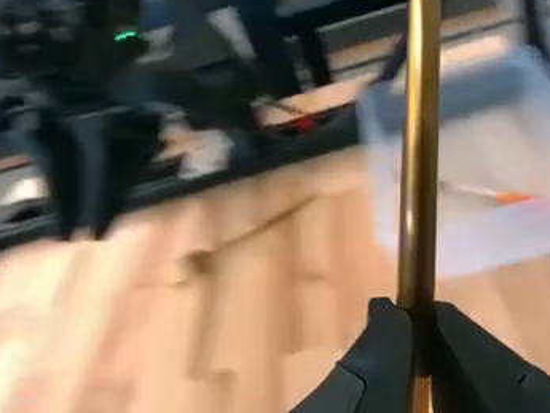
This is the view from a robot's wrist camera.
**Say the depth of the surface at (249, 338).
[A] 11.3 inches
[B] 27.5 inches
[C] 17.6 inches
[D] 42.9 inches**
C

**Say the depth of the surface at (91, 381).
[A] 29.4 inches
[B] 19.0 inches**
B

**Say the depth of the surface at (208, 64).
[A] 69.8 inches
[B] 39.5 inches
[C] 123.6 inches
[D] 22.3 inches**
D

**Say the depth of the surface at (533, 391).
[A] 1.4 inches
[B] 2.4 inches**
B

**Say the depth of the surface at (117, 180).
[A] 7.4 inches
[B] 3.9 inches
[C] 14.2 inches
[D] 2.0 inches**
C

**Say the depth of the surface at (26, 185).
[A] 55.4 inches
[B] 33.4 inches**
B

